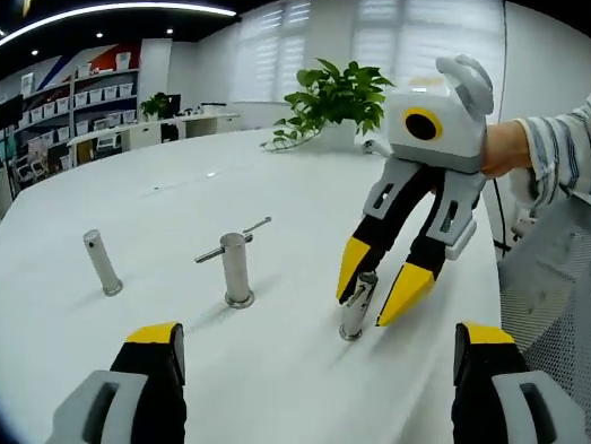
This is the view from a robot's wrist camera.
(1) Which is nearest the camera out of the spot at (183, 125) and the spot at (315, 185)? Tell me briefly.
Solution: Pretty sure it's the spot at (315, 185).
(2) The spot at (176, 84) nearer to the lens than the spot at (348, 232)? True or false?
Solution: false
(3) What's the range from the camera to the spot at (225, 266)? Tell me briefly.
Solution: It's roughly 7.1 inches from the lens.
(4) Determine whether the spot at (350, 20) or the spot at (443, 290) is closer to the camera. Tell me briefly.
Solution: I'd say the spot at (443, 290).
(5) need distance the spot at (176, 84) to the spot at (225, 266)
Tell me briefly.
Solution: ~217.6 inches
